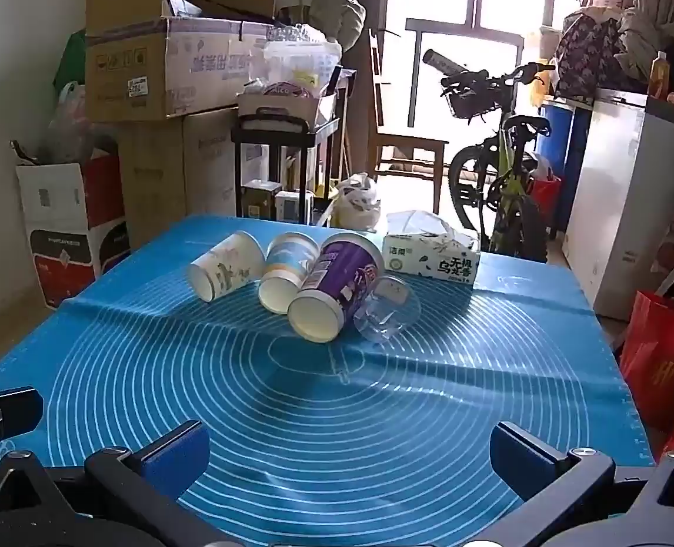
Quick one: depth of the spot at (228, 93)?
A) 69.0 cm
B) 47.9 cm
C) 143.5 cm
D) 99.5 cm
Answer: D)
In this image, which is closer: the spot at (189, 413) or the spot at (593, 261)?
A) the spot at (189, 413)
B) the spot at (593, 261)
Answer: A)
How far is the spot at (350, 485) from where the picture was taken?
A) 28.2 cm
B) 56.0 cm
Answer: A)
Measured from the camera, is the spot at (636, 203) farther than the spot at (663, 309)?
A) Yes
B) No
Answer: A)
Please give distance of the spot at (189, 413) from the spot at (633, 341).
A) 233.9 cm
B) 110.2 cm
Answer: B)
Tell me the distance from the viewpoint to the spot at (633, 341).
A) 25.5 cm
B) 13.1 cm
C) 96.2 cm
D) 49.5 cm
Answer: C)
